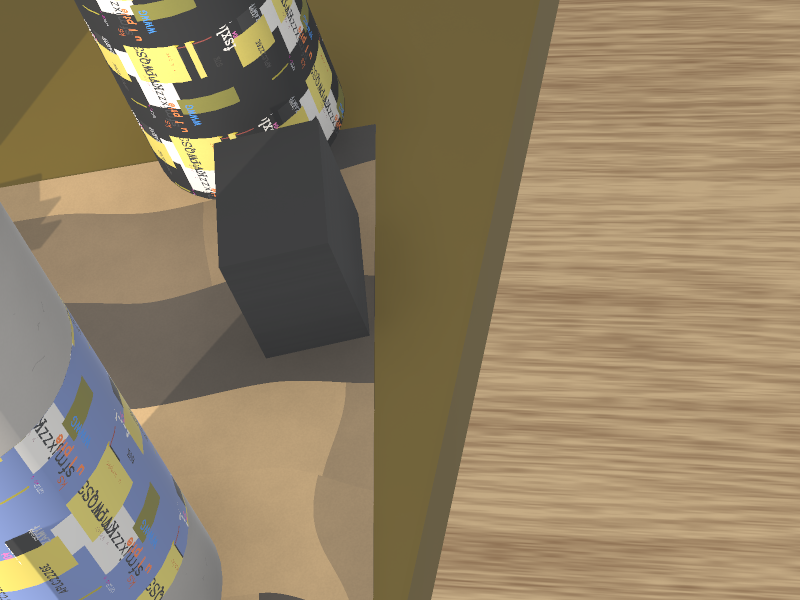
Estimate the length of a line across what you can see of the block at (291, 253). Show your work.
Physical size ≈ 8.7 cm
Edges: (264, 131), (312, 347)
Size in pixels = sqrt((312 - 264)^2 + (347 - 131)^2) = 221 px
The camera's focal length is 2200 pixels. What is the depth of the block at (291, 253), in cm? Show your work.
Depth = focal length * physical size / size in pixels = 2200 * 8.7 / 221 = 86.6 cm
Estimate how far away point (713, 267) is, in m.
1.744
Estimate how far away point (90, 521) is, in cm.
72.1
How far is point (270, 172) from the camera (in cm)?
84.7
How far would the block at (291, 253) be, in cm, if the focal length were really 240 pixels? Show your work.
Depth = focal length * physical size / size in pixels = 240 * 8.7 / 221 = 9.4 cm
